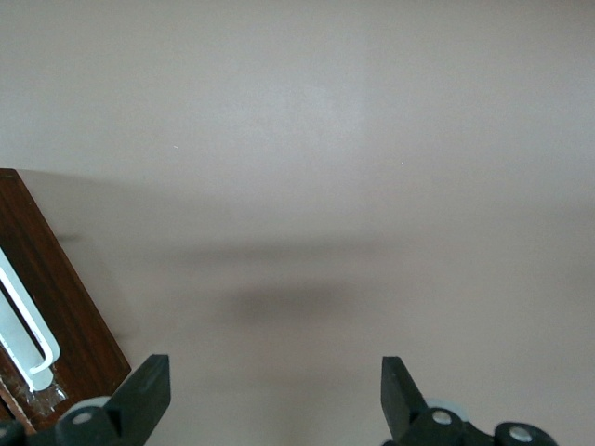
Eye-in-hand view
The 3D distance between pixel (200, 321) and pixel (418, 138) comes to 43.9 centimetres.
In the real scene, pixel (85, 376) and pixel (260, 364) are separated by 25.2 centimetres, point to point.
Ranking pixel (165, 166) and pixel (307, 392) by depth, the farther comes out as pixel (307, 392).
